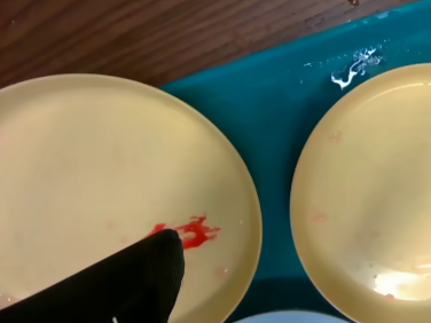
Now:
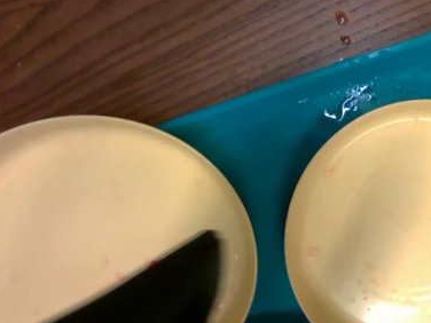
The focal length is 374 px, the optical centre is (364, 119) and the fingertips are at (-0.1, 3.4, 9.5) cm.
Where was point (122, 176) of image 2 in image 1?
[124, 139]
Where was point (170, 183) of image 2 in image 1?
[172, 146]
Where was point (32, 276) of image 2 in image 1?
[35, 238]
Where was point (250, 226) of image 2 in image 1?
[254, 190]
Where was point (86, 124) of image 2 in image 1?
[86, 84]
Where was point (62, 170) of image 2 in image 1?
[62, 131]
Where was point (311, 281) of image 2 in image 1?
[317, 248]
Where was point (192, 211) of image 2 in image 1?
[194, 174]
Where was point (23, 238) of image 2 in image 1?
[25, 200]
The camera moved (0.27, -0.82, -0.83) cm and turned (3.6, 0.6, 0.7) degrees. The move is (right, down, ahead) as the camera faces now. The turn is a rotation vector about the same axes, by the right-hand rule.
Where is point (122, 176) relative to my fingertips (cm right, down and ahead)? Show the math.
Match in image 1: (124, 139)
Lens distortion: small, but there's too little parallax to triangulate reliably
Depth by eye ≈ 23.7 cm
Right of the camera ≈ -15.5 cm
Down from the camera ≈ 3.7 cm
Offset = (right, down, depth) − fingertips = (-15.5, 3.7, 23.7) − (-0.1, 3.4, 9.5) = (-15.4, 0.3, 14.2) cm
Between the fingers? no
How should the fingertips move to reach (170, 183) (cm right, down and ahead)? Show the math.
Match in image 1: (172, 146)
Lens distortion: small, but there's too little parallax to triangulate reliably
Depth by eye ≈ 24.0 cm
Right of the camera ≈ -12.6 cm
Down from the camera ≈ 4.2 cm
Offset = (right, down, depth) − fingertips = (-12.6, 4.2, 24.0) − (-0.1, 3.4, 9.5) = (-12.5, 0.8, 14.5) cm
Between the fingers? no
